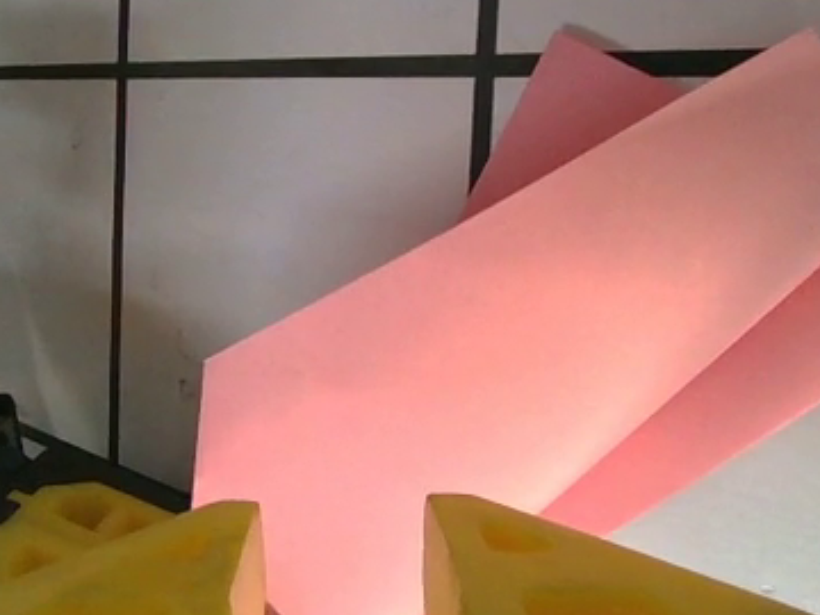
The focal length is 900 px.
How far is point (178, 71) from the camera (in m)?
0.206
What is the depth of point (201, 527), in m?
0.082
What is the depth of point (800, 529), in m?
0.126
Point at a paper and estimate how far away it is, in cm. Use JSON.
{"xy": [636, 292], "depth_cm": 12.3}
